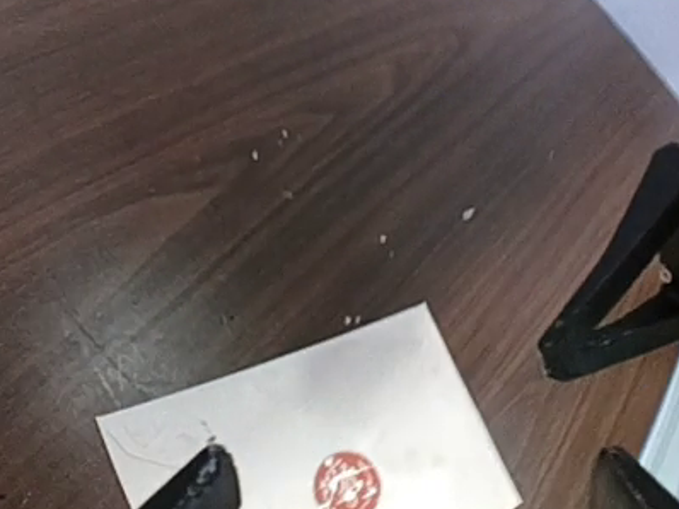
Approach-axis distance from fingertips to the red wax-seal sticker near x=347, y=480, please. 0.082 meters.
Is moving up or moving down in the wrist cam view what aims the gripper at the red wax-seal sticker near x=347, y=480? Down.
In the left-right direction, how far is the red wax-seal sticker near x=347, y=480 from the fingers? Left 0.027 meters.
